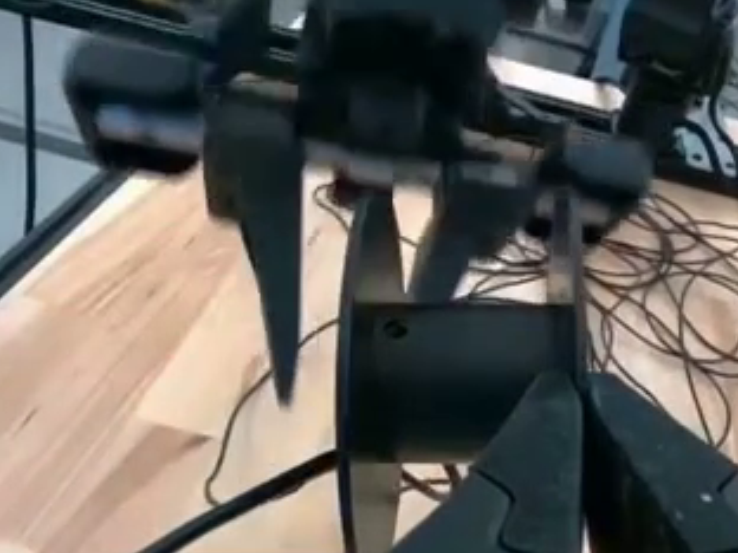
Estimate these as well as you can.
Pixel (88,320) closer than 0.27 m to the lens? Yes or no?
no
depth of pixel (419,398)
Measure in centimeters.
12.5 cm
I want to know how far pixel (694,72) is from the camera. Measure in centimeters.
58.2 cm
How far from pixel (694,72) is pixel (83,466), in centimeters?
50.9 cm
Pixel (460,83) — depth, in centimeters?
23.2 cm
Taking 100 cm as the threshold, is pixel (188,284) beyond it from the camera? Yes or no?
no
